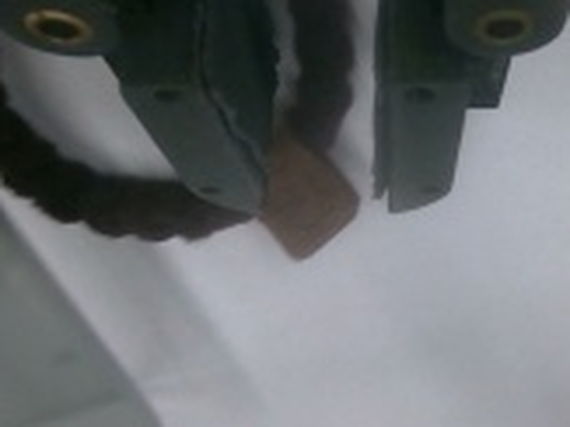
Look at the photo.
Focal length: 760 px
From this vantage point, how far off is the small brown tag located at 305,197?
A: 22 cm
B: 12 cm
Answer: B
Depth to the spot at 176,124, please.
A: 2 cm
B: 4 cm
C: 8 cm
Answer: C
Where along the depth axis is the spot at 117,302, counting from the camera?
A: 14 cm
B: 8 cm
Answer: A
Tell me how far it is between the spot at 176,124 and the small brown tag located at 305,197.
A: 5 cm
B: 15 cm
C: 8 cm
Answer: A
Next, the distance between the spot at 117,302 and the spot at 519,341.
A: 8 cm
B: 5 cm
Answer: A
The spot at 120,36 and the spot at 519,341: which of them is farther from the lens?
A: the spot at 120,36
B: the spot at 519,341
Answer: B
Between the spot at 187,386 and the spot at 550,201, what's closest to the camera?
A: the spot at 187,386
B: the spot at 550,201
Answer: B
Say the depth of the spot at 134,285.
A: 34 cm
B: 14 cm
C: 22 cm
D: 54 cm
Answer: B
